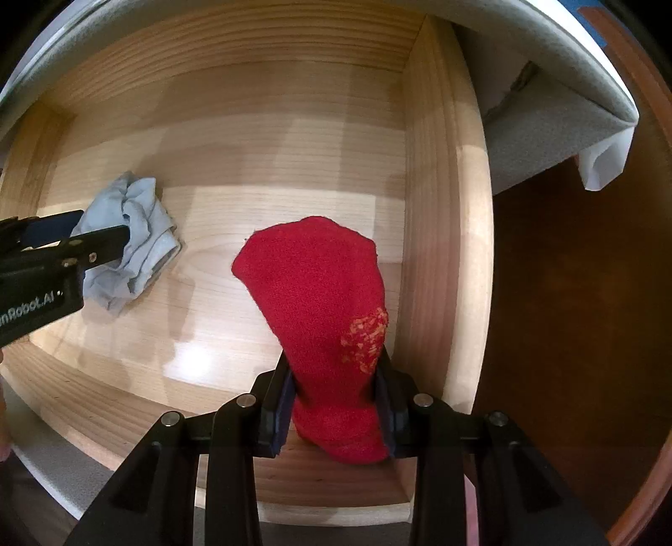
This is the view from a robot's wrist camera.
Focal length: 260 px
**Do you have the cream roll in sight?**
no

**What distance is the spot at (375, 193) from the camera at?**
around 0.163 metres

**Find the red sock and give the pixel.**
(318, 303)

**What's the range from the camera to the spot at (294, 150)?**
around 0.160 metres

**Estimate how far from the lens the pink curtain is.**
not in the image

